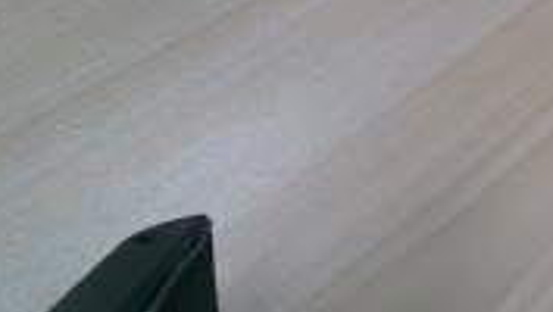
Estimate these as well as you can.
sensor-to-pixel [379, 191] distance: 140 mm
depth of pixel [410, 291]: 132 mm
distance between pixel [57, 26] and pixel [423, 216]: 82 mm
viewer distance to pixel [423, 216]: 139 mm
viewer distance to pixel [217, 48]: 148 mm
